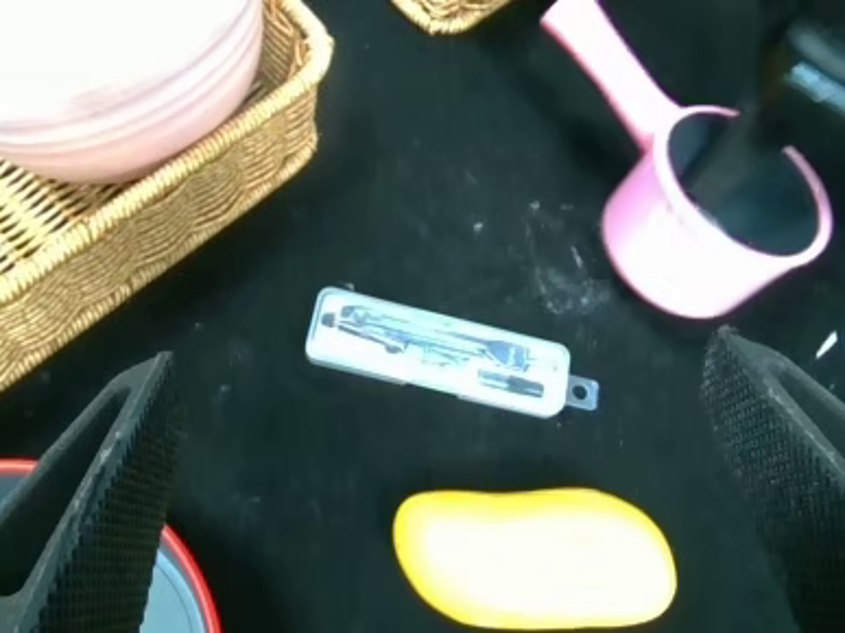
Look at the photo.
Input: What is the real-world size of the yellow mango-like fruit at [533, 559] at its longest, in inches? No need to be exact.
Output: 4 inches
